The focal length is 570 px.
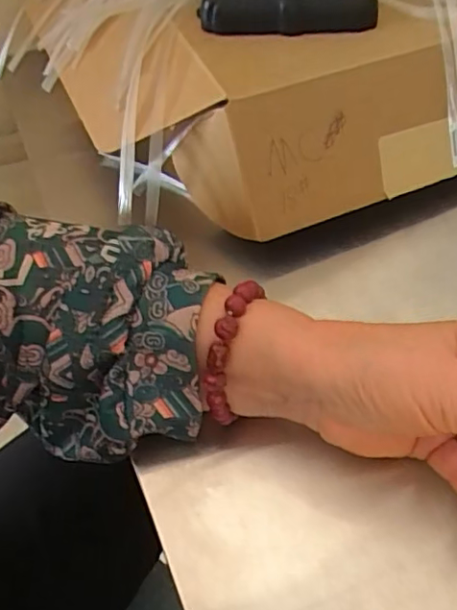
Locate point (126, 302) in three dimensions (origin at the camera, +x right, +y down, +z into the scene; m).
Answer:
(-0.046, -0.001, 0.269)

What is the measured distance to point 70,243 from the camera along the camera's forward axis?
0.299 metres

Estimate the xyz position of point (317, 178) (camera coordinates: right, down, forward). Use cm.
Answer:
(5.7, -8.0, 36.1)

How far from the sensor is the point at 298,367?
0.827 ft

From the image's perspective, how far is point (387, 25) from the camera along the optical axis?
0.365m

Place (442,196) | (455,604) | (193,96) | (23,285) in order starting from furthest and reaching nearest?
(442,196)
(193,96)
(23,285)
(455,604)

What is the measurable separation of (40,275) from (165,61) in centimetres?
15.9

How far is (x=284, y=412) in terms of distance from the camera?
270 mm

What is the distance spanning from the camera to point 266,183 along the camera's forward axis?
353 millimetres

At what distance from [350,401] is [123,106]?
0.230m

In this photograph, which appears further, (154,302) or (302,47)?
(302,47)

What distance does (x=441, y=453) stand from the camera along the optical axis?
26.4 centimetres

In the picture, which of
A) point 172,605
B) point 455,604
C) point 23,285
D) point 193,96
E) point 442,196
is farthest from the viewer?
point 172,605

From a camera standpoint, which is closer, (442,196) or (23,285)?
(23,285)

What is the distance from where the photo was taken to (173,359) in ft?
0.896

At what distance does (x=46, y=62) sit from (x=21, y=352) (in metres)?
0.224

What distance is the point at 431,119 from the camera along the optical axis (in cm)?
36.7

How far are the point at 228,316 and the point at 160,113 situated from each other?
153 millimetres

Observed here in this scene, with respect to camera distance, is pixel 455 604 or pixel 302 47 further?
pixel 302 47

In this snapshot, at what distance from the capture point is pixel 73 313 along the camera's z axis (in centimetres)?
27.9

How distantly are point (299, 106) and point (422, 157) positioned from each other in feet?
0.321

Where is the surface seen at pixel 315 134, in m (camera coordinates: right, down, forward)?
(0.053, -0.102, 0.347)
